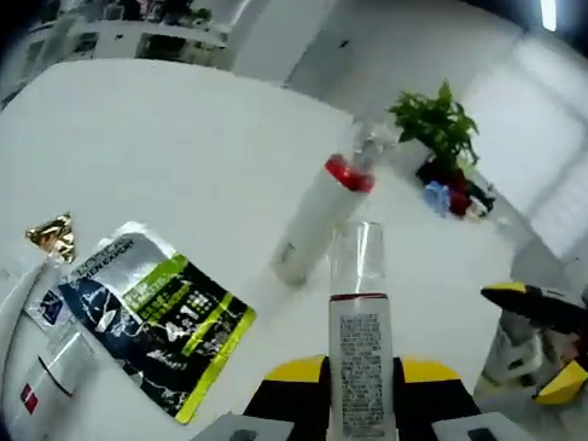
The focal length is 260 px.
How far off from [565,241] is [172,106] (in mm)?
2496

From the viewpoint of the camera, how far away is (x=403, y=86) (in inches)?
83.91

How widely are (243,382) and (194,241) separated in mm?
142

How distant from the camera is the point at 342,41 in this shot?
2.569 m

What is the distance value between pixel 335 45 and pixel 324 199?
3.297 meters

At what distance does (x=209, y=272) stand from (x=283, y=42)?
2.750 metres

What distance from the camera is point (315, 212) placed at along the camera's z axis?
0.212 meters

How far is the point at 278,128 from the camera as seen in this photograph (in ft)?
1.925

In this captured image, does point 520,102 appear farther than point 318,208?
Yes

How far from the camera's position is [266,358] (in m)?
0.185

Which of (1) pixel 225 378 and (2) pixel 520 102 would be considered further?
(2) pixel 520 102

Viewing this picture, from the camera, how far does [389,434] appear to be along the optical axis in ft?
0.236

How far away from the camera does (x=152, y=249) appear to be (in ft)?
0.696

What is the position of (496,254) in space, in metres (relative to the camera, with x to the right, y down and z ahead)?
(0.782, 0.117, 0.760)

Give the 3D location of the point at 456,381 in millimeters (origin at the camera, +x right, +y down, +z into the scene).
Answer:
(55, 57, 63)

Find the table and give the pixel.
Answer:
[124, 133]

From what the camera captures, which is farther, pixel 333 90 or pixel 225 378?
pixel 333 90

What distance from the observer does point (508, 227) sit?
133.3cm
